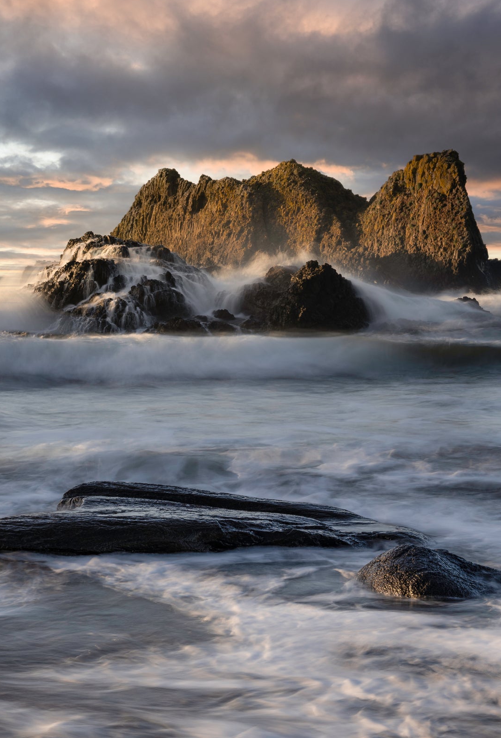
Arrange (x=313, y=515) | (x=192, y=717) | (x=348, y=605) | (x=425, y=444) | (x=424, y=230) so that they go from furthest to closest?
(x=424, y=230) → (x=425, y=444) → (x=313, y=515) → (x=348, y=605) → (x=192, y=717)

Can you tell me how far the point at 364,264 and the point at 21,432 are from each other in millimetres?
69808

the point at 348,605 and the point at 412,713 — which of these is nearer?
the point at 412,713

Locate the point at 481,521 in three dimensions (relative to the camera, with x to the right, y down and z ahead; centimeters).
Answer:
(200, 132, 539)

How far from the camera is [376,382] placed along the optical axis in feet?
58.8

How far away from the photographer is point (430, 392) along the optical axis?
15.4 metres

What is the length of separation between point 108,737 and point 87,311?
26490 millimetres

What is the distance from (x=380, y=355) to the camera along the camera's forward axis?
2227 cm

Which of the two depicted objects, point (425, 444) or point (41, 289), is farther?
point (41, 289)

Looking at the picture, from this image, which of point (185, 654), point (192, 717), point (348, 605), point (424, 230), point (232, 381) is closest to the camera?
point (192, 717)

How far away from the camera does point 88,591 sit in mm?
3691

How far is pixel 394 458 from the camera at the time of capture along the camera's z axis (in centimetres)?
788

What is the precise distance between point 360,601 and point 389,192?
7696 cm

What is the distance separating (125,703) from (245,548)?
79.9 inches

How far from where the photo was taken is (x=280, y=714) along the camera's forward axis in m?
2.42

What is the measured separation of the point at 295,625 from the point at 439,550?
1.23 m

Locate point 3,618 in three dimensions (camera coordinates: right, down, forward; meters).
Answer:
(-1.33, 1.35, 3.33)

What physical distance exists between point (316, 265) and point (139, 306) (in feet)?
26.1

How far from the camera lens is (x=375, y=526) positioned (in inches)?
191

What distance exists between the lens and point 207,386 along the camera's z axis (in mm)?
17320

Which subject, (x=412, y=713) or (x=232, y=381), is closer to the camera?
(x=412, y=713)

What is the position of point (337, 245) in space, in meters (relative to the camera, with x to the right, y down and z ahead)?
(10.77, -15.25, 79.17)

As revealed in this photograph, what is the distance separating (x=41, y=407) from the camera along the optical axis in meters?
13.1
